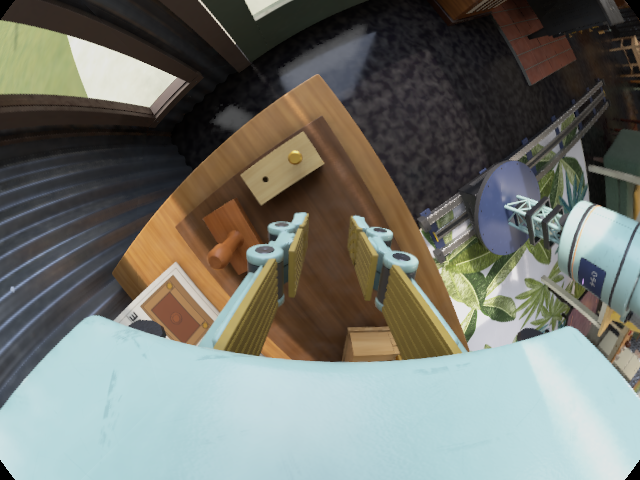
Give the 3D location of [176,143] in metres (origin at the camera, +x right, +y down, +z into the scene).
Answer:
(-0.759, -0.511, 1.004)

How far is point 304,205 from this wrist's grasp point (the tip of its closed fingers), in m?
0.152

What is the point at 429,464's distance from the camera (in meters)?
0.015

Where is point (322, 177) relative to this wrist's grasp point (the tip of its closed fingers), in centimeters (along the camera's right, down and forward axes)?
(-0.4, -8.9, 12.6)

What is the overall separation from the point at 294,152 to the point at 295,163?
0.041ft

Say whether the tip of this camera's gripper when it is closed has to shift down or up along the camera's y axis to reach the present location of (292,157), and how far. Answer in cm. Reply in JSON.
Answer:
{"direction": "up", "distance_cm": 9.1}

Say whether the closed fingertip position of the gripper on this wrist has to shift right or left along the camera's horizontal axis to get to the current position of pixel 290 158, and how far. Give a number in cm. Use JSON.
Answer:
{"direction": "left", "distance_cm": 4.1}

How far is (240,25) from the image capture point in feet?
1.822

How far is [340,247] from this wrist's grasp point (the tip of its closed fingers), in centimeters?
16.6

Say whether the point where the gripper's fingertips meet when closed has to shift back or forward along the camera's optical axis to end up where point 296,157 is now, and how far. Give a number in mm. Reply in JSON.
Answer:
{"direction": "forward", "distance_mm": 47}

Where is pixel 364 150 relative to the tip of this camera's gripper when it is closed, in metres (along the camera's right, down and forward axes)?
(0.057, -0.131, 0.122)

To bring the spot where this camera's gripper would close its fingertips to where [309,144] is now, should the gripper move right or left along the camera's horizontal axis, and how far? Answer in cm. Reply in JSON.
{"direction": "left", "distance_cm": 2.1}

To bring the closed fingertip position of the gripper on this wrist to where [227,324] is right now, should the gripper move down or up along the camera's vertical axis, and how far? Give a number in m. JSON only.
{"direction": "down", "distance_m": 0.028}

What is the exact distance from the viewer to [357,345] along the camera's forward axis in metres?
0.381

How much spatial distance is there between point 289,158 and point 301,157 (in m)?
0.013

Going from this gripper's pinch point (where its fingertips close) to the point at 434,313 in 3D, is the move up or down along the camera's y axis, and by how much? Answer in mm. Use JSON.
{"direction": "down", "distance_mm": 29}

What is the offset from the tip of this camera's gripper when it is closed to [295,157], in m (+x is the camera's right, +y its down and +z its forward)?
(-0.035, -0.091, 0.047)

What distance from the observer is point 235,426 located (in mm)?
19

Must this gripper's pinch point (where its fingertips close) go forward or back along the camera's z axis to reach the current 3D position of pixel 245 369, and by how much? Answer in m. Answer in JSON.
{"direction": "back", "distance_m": 0.172}
